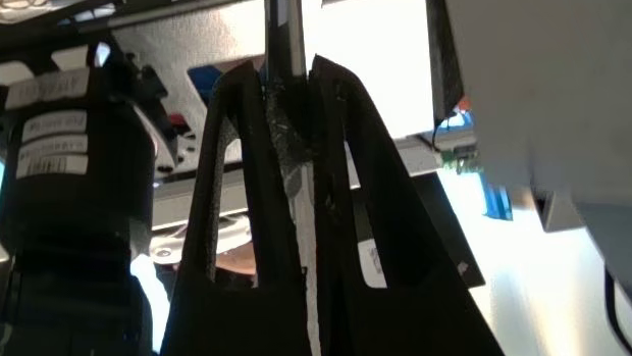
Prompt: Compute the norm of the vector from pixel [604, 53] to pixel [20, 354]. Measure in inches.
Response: ~10.7 in

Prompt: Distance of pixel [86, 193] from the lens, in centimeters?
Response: Pixel [86, 193] sits about 31.7 cm away.

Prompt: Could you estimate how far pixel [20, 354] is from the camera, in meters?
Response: Somewhere near 0.299 m.

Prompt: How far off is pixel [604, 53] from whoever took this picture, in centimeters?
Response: Roughly 13.8 cm.

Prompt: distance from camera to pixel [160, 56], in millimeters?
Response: It's roughly 338 mm from the lens.

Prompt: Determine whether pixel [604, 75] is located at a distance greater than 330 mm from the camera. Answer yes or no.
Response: No

